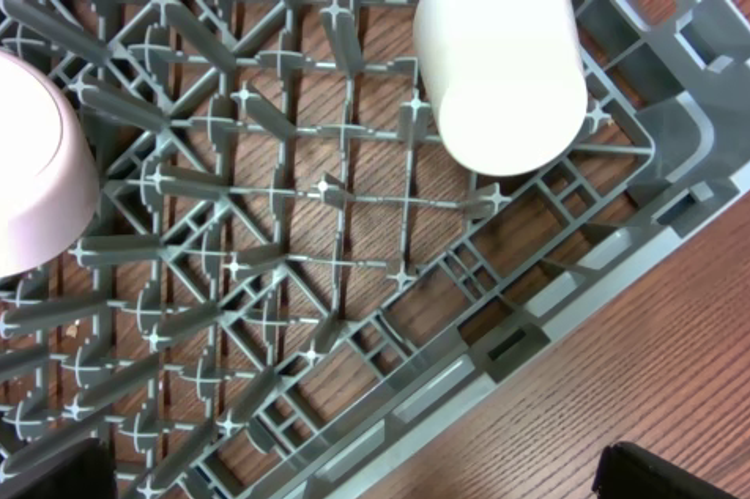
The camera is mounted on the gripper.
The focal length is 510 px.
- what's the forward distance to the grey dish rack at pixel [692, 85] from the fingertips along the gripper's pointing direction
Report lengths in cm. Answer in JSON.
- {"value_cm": 17.5}
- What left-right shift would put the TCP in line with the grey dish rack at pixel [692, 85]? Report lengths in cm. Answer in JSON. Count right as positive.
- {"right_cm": 15.1}
